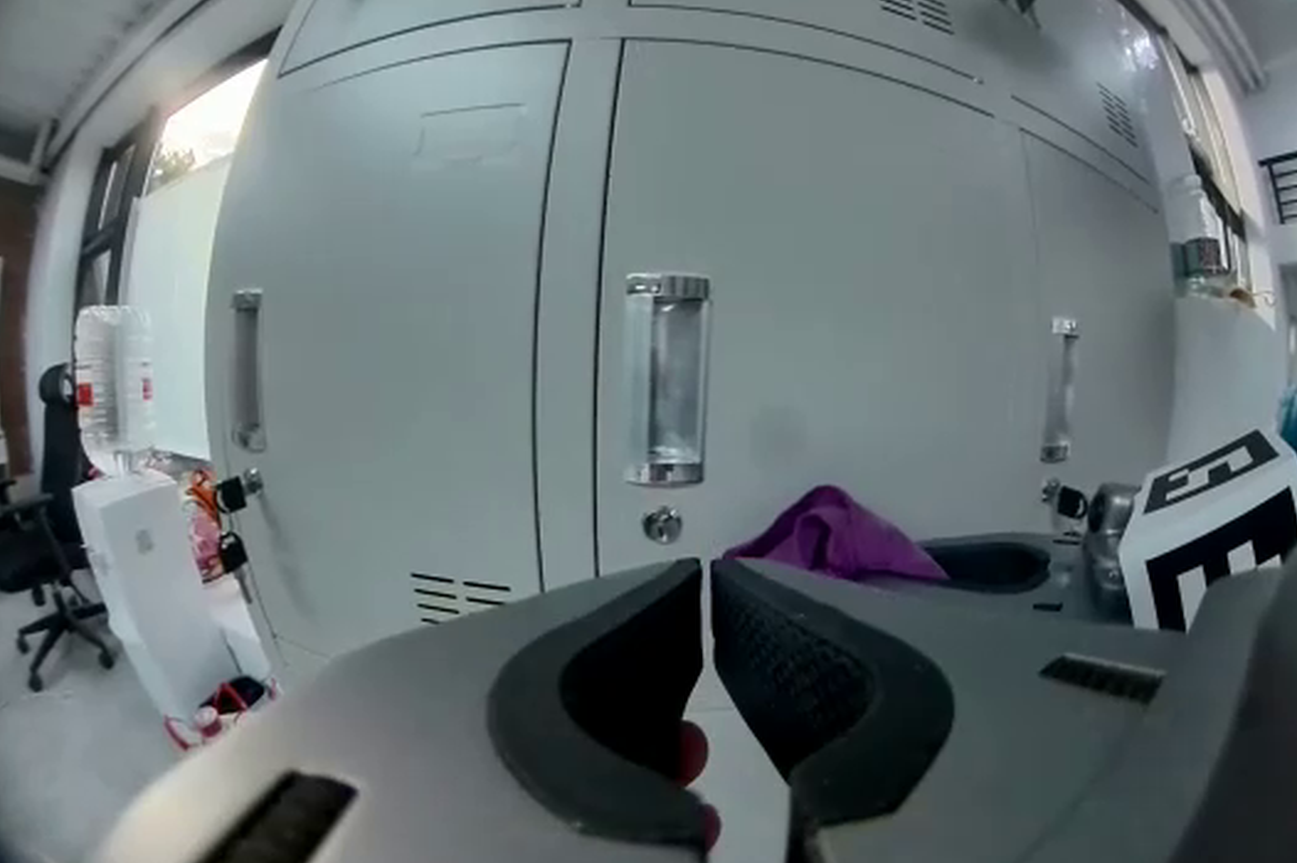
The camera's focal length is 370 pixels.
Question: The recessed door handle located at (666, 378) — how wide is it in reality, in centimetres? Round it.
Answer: It's about 4 centimetres across.

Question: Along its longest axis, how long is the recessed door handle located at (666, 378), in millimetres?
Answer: It's about 106 millimetres long.

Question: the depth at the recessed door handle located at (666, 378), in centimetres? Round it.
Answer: 18 centimetres or so.

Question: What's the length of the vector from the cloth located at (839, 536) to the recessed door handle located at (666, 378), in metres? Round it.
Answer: Just about 0.12 metres.

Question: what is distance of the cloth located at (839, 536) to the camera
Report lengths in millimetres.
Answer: Looks like 175 millimetres.

